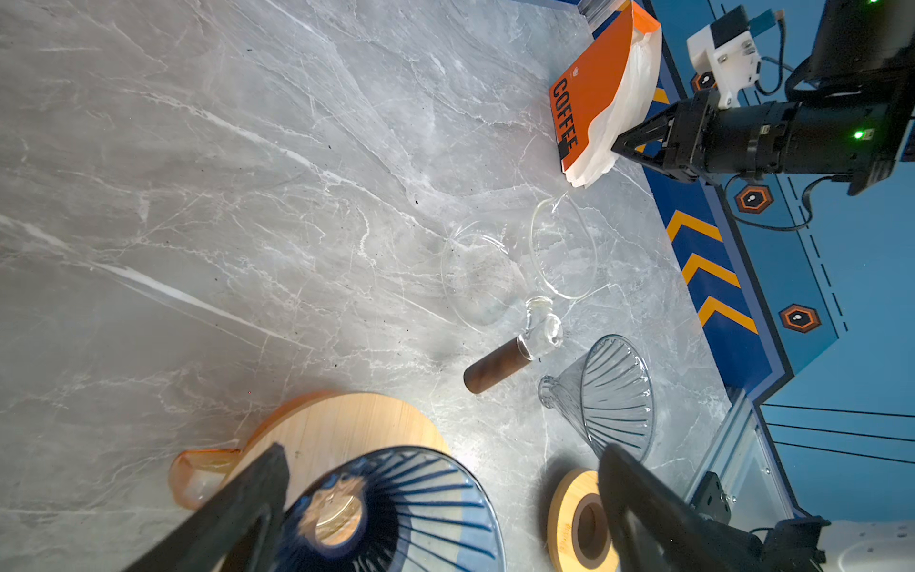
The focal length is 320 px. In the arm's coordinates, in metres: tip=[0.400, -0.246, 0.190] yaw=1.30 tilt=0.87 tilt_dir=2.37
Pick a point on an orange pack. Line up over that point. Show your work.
Orange pack: at (589, 98)
Spot straight below the gripper: (366, 429)
Gap right in the picture ≈ 0.274 m
Gap up in the picture ≈ 0.337 m
Picture right, in the arm's axes = (cos(yaw), sin(yaw)) = (cos(1.30), sin(1.30)) = (0.267, 0.964)
Picture up, in the arm's axes = (-sin(yaw), cos(yaw)) = (-0.964, 0.267)
Move = gap right · picture right + gap up · picture up = 0.274 · (0.267, 0.964) + 0.337 · (-0.964, 0.267) = (-0.252, 0.354) m
New position = tip + move = (0.400, -0.246) + (-0.252, 0.354) = (0.148, 0.108) m
Length of the move = √((-0.252)² + 0.354²) = 0.435 m
Lined up already (within 0.02 m)? 0.435 ≥ 0.02, so no
